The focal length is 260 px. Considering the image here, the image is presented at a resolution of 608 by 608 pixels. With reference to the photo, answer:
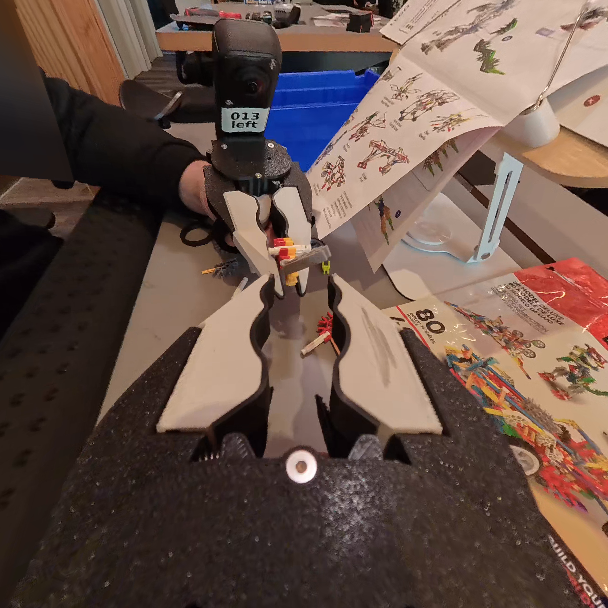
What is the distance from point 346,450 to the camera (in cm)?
19.7

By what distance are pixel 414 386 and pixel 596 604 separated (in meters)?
0.199

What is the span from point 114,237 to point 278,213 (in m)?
0.232

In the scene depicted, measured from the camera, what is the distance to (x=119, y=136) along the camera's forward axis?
0.316 metres

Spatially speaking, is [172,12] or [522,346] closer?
[522,346]

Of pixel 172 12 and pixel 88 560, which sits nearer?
pixel 88 560

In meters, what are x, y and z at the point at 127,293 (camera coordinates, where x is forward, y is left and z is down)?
(0.276, 0.192, -0.011)

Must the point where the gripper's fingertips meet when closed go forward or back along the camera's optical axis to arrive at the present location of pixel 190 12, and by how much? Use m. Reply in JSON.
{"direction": "forward", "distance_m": 0.561}

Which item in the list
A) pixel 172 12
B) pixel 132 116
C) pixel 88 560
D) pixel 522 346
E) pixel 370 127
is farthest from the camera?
pixel 172 12

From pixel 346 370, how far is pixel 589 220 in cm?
55.1

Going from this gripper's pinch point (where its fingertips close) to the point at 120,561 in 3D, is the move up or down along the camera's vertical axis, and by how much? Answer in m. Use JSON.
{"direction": "down", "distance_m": 0.055}

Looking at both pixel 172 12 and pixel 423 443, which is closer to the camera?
pixel 423 443

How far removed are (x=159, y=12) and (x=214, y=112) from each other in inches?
220.12

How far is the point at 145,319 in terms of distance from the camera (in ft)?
0.881

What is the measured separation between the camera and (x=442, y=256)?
0.334 meters

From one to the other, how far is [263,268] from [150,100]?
470mm

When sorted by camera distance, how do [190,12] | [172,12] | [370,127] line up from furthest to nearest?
1. [172,12]
2. [190,12]
3. [370,127]

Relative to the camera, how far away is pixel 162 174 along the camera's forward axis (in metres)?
0.332

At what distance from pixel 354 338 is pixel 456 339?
0.212m

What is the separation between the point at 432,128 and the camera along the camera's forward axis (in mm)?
181

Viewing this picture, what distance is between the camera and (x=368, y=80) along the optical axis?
543mm

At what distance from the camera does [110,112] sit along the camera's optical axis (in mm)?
319

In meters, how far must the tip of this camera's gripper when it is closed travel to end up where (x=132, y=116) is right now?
0.371

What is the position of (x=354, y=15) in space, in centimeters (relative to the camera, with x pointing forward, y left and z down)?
(67.7, -13.5, -76.7)

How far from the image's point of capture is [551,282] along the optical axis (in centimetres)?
30.1

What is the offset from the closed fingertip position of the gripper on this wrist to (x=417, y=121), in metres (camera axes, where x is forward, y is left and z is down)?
(0.040, -0.085, -0.123)

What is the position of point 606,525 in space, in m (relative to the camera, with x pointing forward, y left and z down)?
(0.163, -0.193, 0.142)
